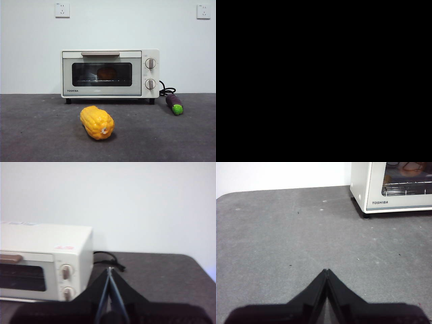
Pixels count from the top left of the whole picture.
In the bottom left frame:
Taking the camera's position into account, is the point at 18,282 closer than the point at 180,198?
Yes

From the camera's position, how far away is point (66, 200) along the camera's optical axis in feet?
2.330

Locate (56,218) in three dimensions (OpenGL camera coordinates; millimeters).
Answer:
(-266, 119, -749)

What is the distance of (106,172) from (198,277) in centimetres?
59.9

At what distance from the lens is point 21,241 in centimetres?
42.7

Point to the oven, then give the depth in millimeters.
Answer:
(43, 260), 395 millimeters

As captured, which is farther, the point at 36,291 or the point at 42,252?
the point at 36,291

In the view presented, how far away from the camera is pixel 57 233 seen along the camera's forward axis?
0.497m

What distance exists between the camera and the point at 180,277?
644 mm

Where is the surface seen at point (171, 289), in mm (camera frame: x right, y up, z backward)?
(231, -178, -576)

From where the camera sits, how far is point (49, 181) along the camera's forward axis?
0.675 meters

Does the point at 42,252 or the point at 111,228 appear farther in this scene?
the point at 111,228

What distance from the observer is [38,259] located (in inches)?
15.53

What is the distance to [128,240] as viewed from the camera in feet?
2.627

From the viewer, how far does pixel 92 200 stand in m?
0.709

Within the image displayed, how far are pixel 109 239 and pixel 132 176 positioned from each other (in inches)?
12.67

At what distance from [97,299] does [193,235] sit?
2.688 ft

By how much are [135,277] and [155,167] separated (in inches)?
18.72
